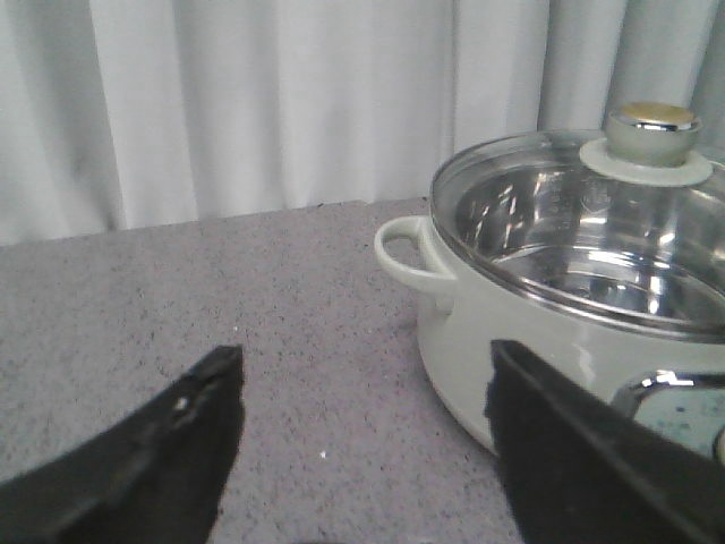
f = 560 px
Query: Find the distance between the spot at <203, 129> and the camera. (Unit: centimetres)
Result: 59.0
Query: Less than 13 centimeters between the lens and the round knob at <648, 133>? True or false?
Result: false
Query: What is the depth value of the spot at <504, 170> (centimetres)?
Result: 42.7
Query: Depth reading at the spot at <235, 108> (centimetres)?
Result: 59.0
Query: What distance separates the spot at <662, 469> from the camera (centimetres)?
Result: 6.7
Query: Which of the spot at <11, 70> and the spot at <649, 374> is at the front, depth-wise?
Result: spot at <649, 374>
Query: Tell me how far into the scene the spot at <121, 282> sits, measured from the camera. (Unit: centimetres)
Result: 52.9
